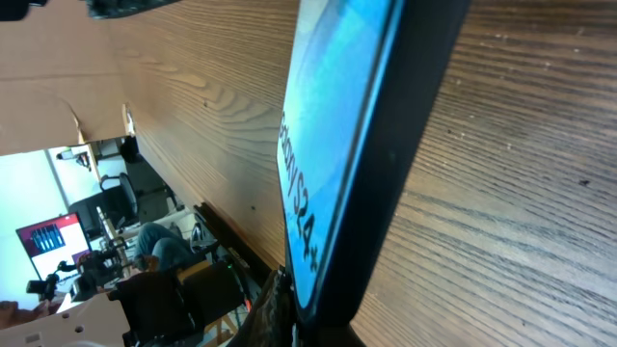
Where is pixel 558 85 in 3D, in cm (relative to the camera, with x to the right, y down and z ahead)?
(10.4, -3.6, 12.7)

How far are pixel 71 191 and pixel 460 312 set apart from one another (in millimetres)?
3416

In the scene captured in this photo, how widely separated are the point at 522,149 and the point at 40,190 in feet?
11.185

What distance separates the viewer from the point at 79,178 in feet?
9.285

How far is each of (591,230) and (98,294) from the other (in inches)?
14.11

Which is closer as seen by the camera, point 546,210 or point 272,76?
point 546,210

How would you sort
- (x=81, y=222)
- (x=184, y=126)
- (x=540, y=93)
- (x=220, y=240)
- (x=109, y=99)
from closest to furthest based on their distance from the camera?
1. (x=540, y=93)
2. (x=220, y=240)
3. (x=184, y=126)
4. (x=109, y=99)
5. (x=81, y=222)

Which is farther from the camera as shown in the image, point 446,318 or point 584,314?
point 446,318

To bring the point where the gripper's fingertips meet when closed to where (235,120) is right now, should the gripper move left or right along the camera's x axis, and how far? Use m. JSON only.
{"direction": "left", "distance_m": 0.077}

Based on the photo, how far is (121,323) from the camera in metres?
0.278

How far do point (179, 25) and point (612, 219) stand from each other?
43.4 centimetres

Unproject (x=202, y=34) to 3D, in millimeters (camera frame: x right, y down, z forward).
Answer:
(-115, -154, 347)

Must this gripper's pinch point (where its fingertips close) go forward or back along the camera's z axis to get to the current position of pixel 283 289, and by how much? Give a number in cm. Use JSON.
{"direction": "back", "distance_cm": 1.7}

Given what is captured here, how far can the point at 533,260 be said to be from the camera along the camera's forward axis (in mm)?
152

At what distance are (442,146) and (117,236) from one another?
227.7 cm

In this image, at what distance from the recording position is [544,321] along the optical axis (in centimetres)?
15.6

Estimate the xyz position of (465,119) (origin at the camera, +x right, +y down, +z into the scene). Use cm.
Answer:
(8.1, -2.7, 15.9)

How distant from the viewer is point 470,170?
164 mm

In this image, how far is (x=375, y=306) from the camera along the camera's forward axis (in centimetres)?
25.2

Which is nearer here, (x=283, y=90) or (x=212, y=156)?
(x=283, y=90)

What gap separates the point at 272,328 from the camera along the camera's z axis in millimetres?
60

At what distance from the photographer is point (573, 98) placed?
0.409 feet

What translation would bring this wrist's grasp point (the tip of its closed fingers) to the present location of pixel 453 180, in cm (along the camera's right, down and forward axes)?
(8.2, -3.0, 7.8)

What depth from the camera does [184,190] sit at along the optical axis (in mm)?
563

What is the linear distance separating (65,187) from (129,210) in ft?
2.229

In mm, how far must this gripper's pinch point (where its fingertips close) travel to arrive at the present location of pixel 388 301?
169

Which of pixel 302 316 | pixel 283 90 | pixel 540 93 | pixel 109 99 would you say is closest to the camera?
pixel 302 316
